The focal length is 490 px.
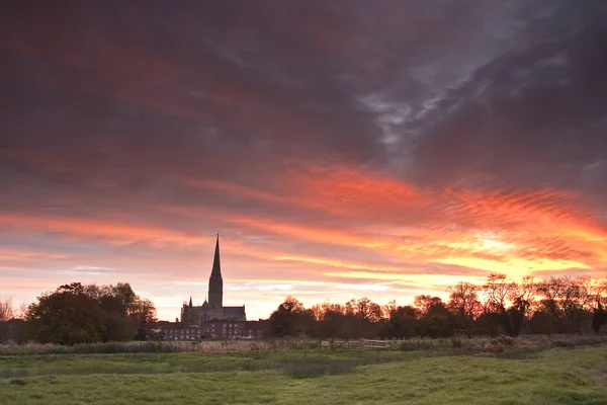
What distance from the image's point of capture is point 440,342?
60.8 metres

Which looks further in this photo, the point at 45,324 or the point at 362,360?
the point at 45,324

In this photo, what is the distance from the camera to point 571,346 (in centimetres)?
5581

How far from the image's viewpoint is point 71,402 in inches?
739

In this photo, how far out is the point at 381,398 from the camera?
20203 mm

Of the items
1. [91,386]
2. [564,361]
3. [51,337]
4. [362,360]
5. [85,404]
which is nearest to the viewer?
[85,404]

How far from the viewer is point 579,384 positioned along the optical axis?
20.4 m

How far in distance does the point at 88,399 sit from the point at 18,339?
6309cm

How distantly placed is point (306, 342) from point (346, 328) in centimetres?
1759

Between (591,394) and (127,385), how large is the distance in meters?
19.7

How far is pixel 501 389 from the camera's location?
63.2ft

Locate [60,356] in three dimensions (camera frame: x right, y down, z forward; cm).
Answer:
(-2080, 1319, 4200)

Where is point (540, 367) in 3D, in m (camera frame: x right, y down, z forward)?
(12.56, 8.71, 26.02)

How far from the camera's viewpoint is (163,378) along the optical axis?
86.0 feet

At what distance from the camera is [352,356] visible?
47.9 meters

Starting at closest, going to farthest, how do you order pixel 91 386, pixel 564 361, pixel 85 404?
pixel 85 404, pixel 91 386, pixel 564 361

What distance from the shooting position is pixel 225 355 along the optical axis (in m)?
44.5

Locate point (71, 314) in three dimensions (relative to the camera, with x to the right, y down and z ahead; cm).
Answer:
(-2695, 1298, 5703)

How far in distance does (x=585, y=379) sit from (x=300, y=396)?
12716 millimetres

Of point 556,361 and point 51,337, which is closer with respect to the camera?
point 556,361

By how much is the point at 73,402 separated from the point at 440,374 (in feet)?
57.2

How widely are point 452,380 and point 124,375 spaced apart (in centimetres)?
1792

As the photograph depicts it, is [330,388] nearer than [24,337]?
Yes
